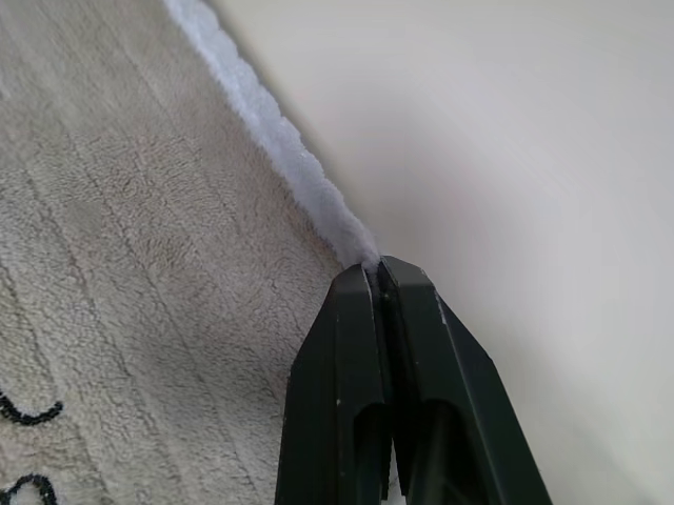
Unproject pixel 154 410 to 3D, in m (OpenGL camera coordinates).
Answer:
(-0.039, -0.034, -0.090)

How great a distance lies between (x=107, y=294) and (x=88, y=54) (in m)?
0.072

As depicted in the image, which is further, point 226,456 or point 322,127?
point 322,127

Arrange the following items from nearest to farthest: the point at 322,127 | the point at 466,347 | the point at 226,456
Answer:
the point at 466,347 → the point at 226,456 → the point at 322,127

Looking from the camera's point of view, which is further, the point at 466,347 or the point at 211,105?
the point at 211,105

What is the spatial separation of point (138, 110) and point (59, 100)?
0.021 metres

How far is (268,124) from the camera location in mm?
116

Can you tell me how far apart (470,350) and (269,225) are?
60mm

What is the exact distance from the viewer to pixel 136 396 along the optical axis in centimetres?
9.0

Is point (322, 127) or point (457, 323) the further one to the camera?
point (322, 127)

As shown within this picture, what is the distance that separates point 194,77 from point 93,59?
2.9 cm

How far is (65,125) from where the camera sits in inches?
4.31

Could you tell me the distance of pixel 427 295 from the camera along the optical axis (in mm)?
73

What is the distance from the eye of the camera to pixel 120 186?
0.347 ft

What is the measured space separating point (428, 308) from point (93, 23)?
0.127 m

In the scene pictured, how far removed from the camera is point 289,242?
0.346 ft

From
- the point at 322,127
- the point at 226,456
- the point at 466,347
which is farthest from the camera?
the point at 322,127

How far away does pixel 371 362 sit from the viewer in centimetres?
6.2

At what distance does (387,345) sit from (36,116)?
109mm

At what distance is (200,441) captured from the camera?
8.9cm

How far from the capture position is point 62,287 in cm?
9.5

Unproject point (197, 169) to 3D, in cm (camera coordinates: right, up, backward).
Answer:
(-3.5, 2.2, -10.9)

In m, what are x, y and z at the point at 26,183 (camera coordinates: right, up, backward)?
(-0.076, 0.017, -0.102)
